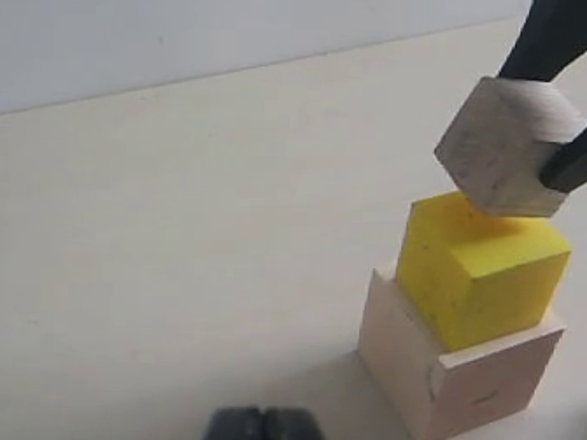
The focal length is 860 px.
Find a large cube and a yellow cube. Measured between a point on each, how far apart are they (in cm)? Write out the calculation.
Large cube: pixel (445, 395), depth ≈ 47.6 cm
Yellow cube: pixel (480, 274), depth ≈ 42.2 cm
Offset across the image ≈ 6.9 cm
Depth offset = 47.6 - 42.2 = 5.4 cm
Distance = √(offset across the image² + depth offset²) = √(6.9² + 5.4²) = 8.8 cm
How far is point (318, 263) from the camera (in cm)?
61.2
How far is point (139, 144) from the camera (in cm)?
69.5
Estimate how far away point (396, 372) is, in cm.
51.2
